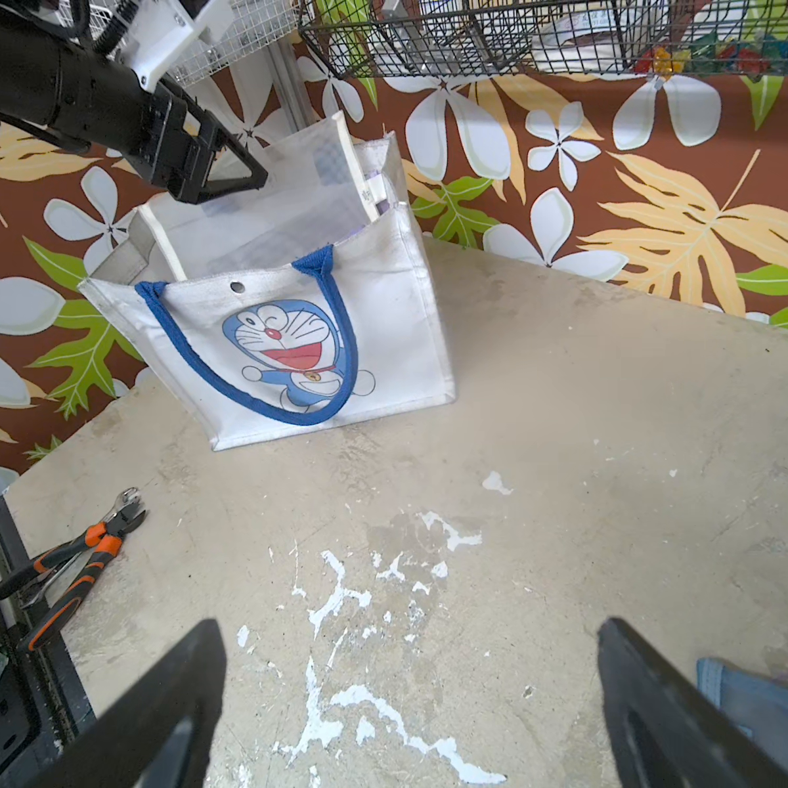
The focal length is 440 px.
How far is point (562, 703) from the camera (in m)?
0.33
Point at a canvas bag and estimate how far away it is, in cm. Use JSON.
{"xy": [282, 324], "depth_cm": 43.5}
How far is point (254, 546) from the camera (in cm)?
46.7
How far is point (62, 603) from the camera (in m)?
0.45
